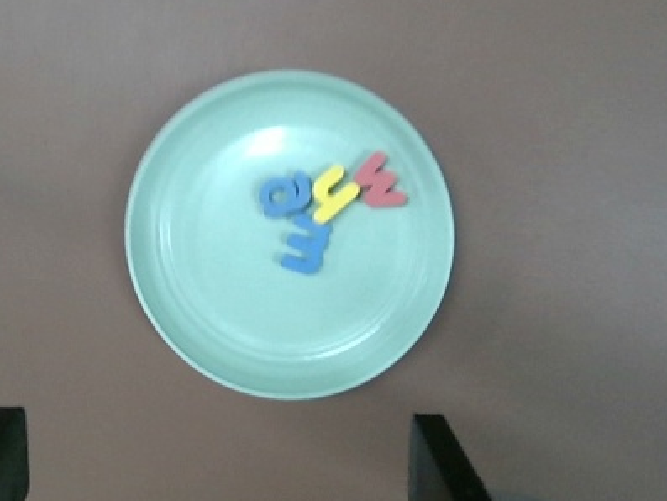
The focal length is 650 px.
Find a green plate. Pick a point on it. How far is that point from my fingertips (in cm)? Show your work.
Where the fingertips would meet: pixel (219, 445), depth ~ 16.4 cm
Green plate: pixel (267, 330), depth ~ 41.8 cm
Ahead = object depth - fingertip depth = 41.8 - 16.4 = 25.4 cm
Right of the fingertips ~ 1.5 cm
Down from the fingertips ~ 2.2 cm
Straight-line distance = sqrt(ahead**2 + right**2 + down**2) = sqrt(25.4**2 + 1.5**2 + 2.2**2) = 25.5 cm
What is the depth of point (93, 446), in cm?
44.3
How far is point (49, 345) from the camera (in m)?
0.441
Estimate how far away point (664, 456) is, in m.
0.406
